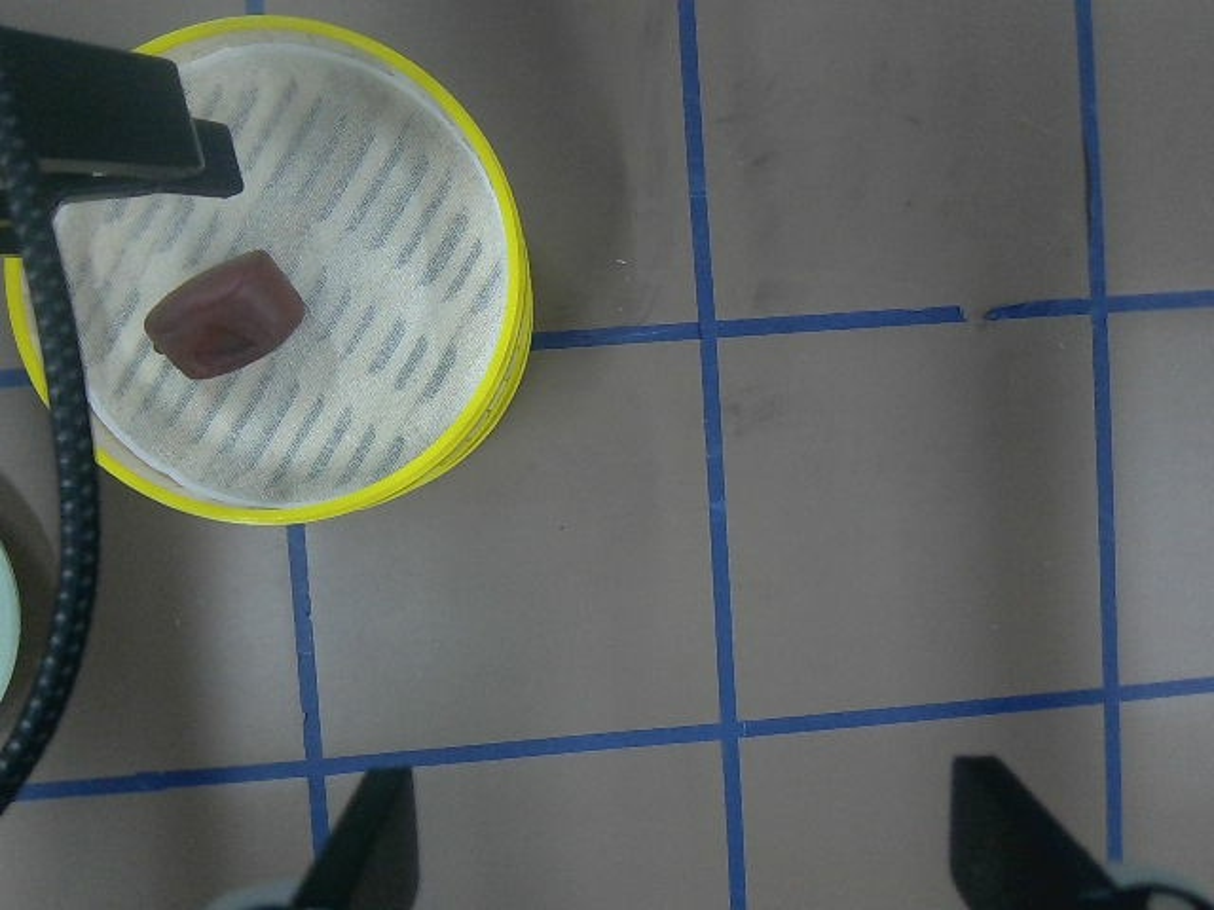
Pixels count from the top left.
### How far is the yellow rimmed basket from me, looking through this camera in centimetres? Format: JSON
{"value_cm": 37.9}

